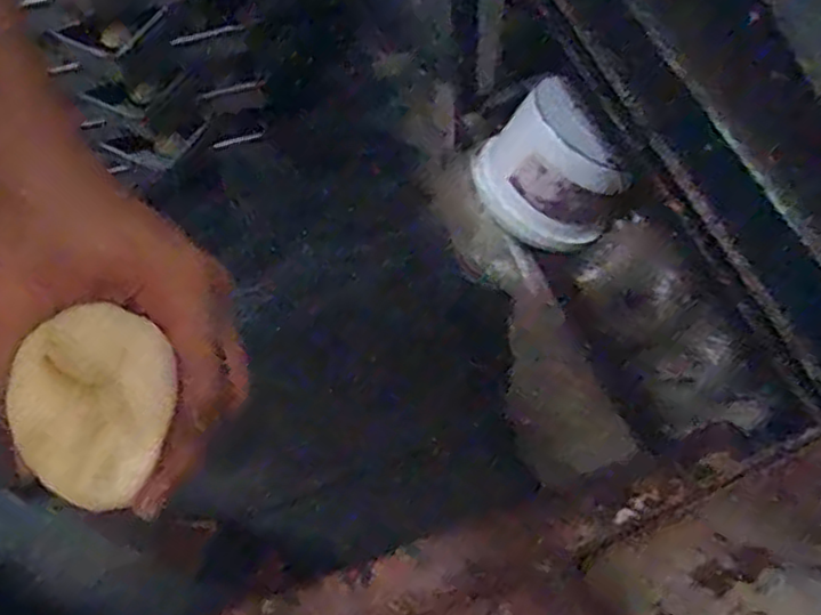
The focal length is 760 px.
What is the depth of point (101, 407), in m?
0.261
